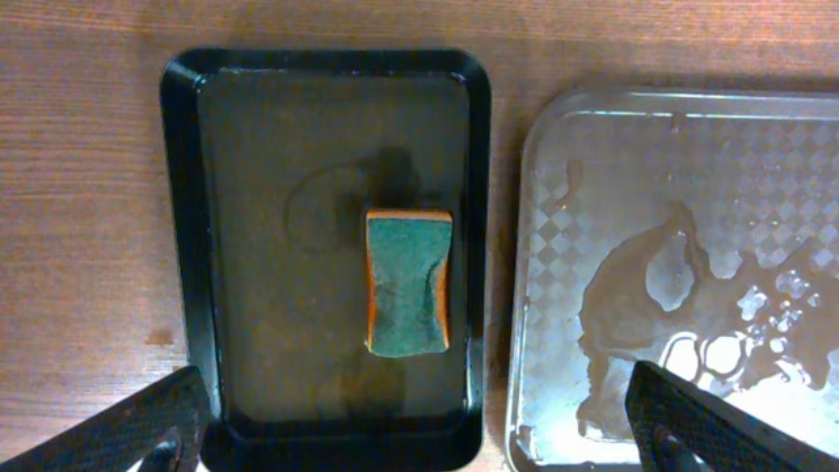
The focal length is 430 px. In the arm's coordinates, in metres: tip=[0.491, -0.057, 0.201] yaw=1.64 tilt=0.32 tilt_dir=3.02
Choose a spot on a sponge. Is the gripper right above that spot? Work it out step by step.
Sponge: at (408, 281)
Where the gripper would land: (402, 250)
Offset right in the picture ≈ 0.005 m
Offset up in the picture ≈ -0.020 m
Picture right, in the arm's axes = (cos(yaw), sin(yaw)) = (cos(1.64), sin(1.64)) = (-0.069, 0.998)
Picture up, in the arm's axes = (-sin(yaw), cos(yaw)) = (-0.998, -0.069)
Move = offset right × picture right + offset up × picture up = 0.005 × (-0.069, 0.998) + (-0.020) × (-0.998, -0.069) = (0.020, 0.006) m
New position = tip + move = (0.491, -0.057) + (0.020, 0.006) = (0.511, -0.051) m
Length of the move = √(0.020² + 0.006²) = 0.021 m
Lined up (within 0.02 m)? 0.021 ≥ 0.02, so no
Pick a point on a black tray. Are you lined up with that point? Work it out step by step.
Black tray: at (251, 197)
Where the gripper would land: (402, 250)
Offset right in the picture ≈ -0.102 m
Offset up in the picture ≈ 0.033 m
Picture right, in the arm's axes = (cos(yaw), sin(yaw)) = (cos(1.64), sin(1.64)) = (-0.069, 0.998)
Picture up, in the arm's axes = (-sin(yaw), cos(yaw)) = (-0.998, -0.069)
Move = offset right × picture right + offset up × picture up = -0.102 × (-0.069, 0.998) + 0.033 × (-0.998, -0.069) = (-0.026, -0.104) m
New position = tip + move = (0.491, -0.057) + (-0.026, -0.104) = (0.465, -0.161) m
Length of the move = √((-0.026)² + (-0.104)²) = 0.107 m
Lined up (within 0.02 m)? 0.107 ≥ 0.02, so no
